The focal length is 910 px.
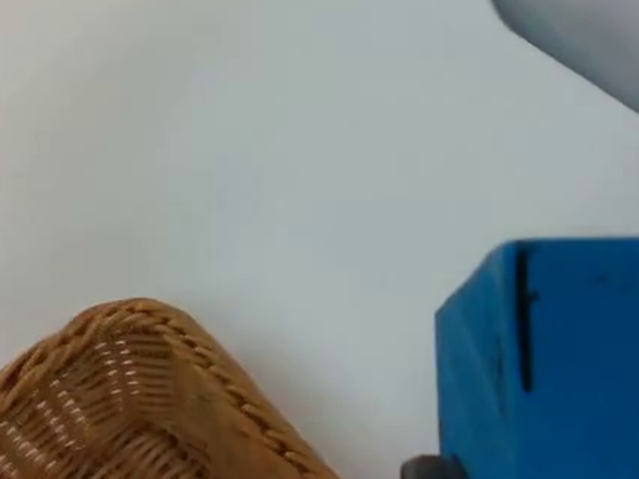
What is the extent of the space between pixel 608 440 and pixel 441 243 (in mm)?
368

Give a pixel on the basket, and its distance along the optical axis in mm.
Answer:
[194,369], 360 mm

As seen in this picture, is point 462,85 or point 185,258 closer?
point 185,258

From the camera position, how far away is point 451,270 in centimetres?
44.4

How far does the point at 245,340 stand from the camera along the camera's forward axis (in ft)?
1.416

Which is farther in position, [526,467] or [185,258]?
[185,258]

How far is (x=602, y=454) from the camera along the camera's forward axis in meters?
0.085

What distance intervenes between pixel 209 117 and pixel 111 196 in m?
0.069

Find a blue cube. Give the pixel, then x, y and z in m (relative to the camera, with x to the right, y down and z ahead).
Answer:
(626,414), at (0.029, 0.016, 0.086)

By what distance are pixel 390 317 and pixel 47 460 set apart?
168 millimetres

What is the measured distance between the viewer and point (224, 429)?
0.367m

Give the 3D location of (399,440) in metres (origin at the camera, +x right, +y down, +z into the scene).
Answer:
(0.036, 0.090, 0.405)

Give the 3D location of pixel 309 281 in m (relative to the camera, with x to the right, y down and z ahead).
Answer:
(-0.005, 0.021, 0.445)

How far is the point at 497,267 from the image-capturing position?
9.0 centimetres

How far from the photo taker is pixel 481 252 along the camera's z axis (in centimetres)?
44.9

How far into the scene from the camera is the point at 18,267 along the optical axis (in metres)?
0.456

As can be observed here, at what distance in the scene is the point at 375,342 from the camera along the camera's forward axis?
1.406ft

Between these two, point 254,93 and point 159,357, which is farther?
point 254,93

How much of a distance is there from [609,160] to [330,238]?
14.8 centimetres
